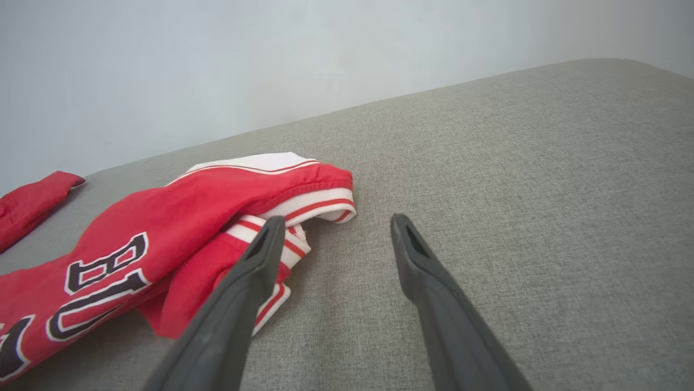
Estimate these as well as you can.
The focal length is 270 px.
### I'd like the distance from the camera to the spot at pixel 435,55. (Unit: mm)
474 mm

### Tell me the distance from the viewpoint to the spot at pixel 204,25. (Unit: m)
0.460 m

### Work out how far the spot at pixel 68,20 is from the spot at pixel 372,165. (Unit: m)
0.659 m

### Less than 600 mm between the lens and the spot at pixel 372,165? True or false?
True

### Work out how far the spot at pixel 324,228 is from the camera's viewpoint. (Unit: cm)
19.4 cm

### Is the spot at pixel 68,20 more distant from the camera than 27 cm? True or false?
True

